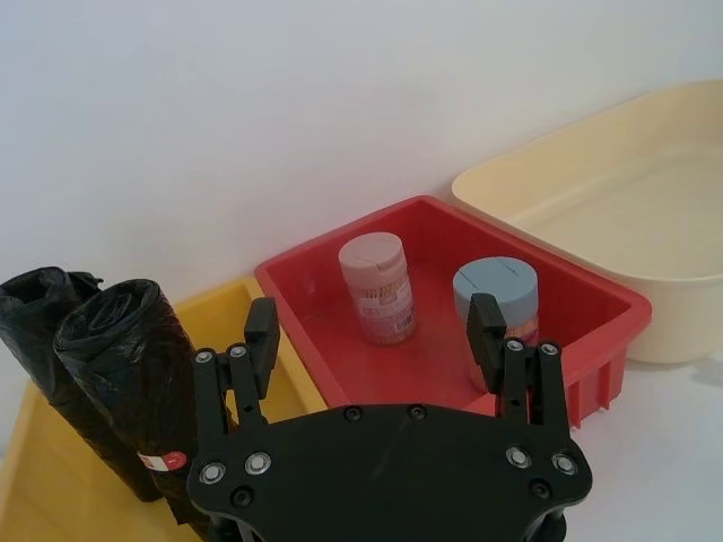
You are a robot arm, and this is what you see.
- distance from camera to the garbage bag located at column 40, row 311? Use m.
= 0.218
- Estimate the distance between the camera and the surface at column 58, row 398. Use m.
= 0.244
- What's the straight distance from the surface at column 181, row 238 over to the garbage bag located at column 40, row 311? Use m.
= 0.143
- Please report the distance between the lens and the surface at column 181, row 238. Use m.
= 0.352
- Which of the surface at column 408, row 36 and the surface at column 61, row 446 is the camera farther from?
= surface at column 408, row 36
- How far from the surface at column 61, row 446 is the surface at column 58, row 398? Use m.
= 0.107
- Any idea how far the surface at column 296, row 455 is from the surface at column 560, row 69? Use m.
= 0.515
